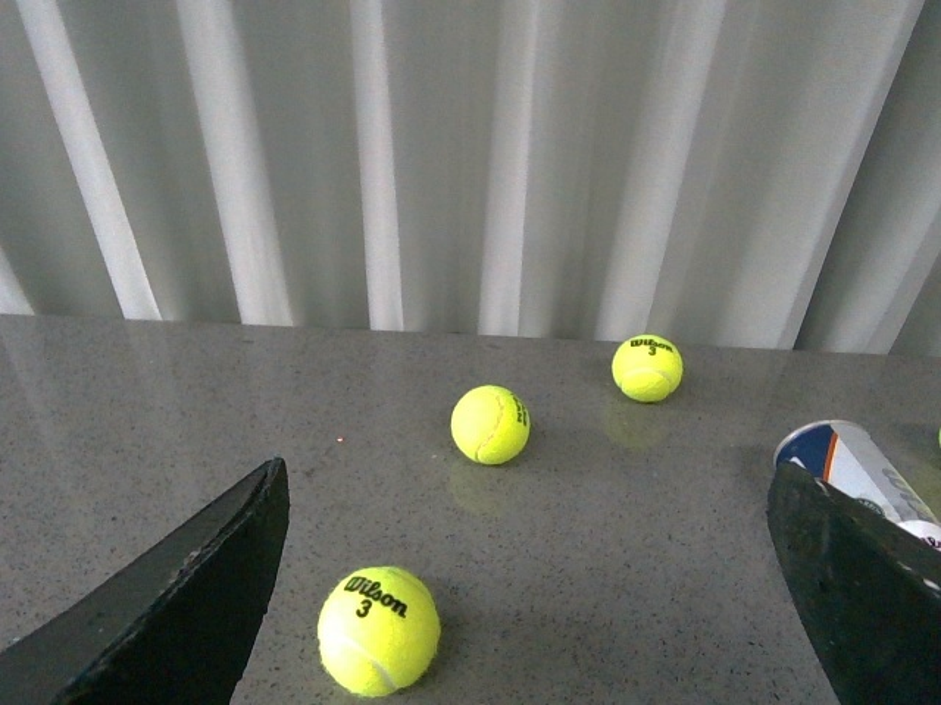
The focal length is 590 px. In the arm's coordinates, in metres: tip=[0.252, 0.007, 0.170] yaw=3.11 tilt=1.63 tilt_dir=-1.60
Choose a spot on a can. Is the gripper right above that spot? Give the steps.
Can: at (856, 460)
Spot straight below the gripper: below the picture
Error right in the picture ≈ 0.247 m
Error up in the picture ≈ 0.229 m
Picture right, in the arm's axes = (cos(yaw), sin(yaw)) = (cos(3.11), sin(3.11)) = (-1.000, 0.032)
Picture up, in the arm's axes = (-sin(yaw), cos(yaw)) = (-0.032, -1.000)
Move = error right × picture right + error up × picture up = 0.247 × (-1.000, 0.032) + 0.229 × (-0.032, -1.000) = (-0.254, -0.221) m
Goal = tip + move = (0.252, 0.007) + (-0.254, -0.221) = (-0.002, -0.214) m
Distance to move = √((-0.254)² + (-0.221)²) = 0.337 m
Lined up (within 0.02 m)? 0.337 ≥ 0.02, so no
